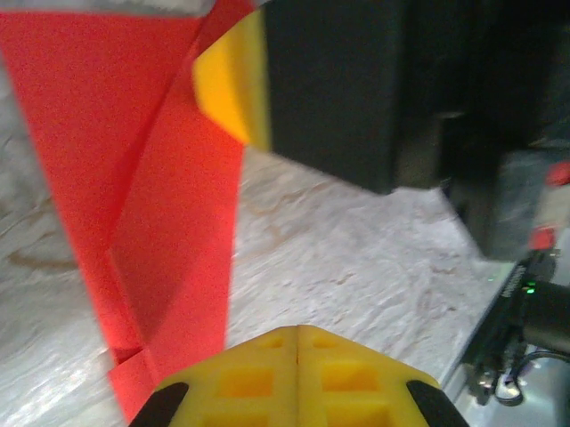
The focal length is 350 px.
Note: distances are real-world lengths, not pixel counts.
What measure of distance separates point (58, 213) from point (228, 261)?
58 millimetres

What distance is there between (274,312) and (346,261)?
4.8 centimetres

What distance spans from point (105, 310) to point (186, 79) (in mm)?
78

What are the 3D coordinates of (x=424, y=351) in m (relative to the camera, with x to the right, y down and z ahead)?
(0.096, 0.098, 0.246)

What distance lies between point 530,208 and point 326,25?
0.187ft

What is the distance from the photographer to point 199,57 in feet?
0.350

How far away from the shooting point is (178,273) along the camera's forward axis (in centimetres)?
12.2

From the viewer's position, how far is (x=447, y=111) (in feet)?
0.277

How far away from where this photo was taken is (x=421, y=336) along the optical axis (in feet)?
0.787

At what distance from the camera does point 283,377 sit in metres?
0.065

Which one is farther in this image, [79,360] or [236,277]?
[236,277]

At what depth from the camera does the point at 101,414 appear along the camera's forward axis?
112 millimetres

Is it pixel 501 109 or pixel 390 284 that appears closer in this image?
pixel 501 109

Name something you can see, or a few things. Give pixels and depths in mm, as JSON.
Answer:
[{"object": "red paper", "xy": [134, 177], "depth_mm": 109}]

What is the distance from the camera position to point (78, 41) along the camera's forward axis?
0.095 meters

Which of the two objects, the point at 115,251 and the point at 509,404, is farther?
the point at 509,404

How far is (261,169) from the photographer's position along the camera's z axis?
13.9cm

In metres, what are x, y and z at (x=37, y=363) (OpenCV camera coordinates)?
(-0.072, 0.043, 0.099)
